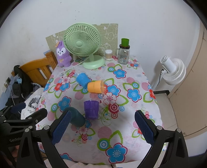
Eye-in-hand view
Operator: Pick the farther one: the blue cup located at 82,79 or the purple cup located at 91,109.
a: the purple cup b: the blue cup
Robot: b
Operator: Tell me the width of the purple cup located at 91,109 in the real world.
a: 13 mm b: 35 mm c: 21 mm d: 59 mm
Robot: d
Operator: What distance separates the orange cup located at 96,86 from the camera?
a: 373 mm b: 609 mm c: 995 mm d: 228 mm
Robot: a
